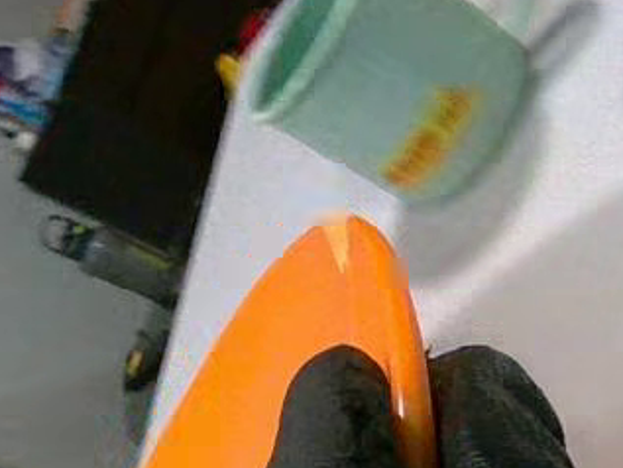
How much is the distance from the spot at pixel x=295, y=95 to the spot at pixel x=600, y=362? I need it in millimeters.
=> ~133 millimeters
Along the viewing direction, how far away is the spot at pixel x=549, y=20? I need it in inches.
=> 11.9 inches from the camera.
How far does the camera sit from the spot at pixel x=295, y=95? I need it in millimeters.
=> About 272 millimeters.
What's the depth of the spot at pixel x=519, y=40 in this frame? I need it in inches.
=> Close to 12.5 inches.
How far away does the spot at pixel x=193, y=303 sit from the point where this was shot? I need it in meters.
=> Looks like 0.567 meters.
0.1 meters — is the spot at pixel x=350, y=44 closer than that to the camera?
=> No
